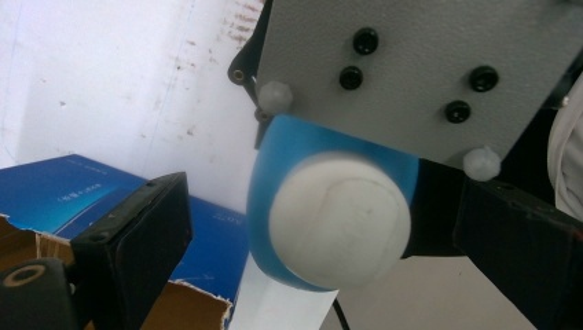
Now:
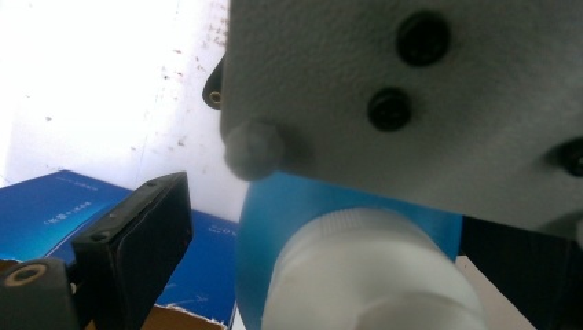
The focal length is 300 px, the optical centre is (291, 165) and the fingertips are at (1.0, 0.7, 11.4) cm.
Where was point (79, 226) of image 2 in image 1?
[90, 205]
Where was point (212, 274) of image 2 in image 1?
[217, 256]
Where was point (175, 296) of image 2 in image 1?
[183, 273]
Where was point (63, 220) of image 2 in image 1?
[75, 199]
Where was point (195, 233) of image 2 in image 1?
[198, 225]
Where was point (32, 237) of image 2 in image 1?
[46, 211]
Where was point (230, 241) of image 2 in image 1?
[234, 228]
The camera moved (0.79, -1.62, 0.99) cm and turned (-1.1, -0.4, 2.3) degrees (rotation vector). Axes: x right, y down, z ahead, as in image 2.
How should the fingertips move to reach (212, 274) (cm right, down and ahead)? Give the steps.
In image 1: (217, 256)
Lens distortion: small
Without the rotation = (217, 256) rotated by (1.1, 0.4, -2.3) degrees = (223, 252)
Disparity in y = 252 − 274 = -22 px
Pixels from centre = 252 − 165 = 87 px
Depth = (focal length × move down − pixels from centre × move ahead) ÷ disparity = (300 × (-1.62) − 87 × 0.99) ÷ (-22) = (-486 − 86.13) ÷ (-22) = -572.13 ÷ (-22) = 26.0 cm
Right of the camera = (x − centre x) × depth ÷ focal length = (212 − 291) × 26.0 ÷ 300 = -6.8 cm
Down from the camera = (y − centre y) × depth ÷ focal length = (274 − 165) × 26.0 ÷ 300 = 9.4 cm
Offset = (right, down, depth) − fingertips = (-6.8, 9.4, 26.0) − (1.0, 0.7, 11.4) = (-7.8, 8.7, 14.6) cm
Would the fingertips close on that exact spot? no
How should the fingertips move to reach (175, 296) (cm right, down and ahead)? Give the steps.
In image 1: (183, 273)
Lens distortion: small
Without the rotation = (183, 273) rotated by (1.1, 0.4, -2.3) degrees = (190, 270)
Disparity in y = 270 − 296 = -26 px
Pixels from centre = 270 − 165 = 105 px
Depth = (focal length × move down − pixels from centre × move ahead) ÷ disparity = (300 × (-1.62) − 105 × 0.99) ÷ (-26) = (-486 − 103.95) ÷ (-26) = -589.95 ÷ (-26) = 22.7 cm
Right of the camera ≈ -8.9 cm
Down from the camera ≈ 10.0 cm
Offset = (right, down, depth) − fingertips = (-8.9, 10.0, 22.7) − (1.0, 0.7, 11.4) = (-9.9, 9.3, 11.3) cm
Would the fingertips close on that exact spot? no
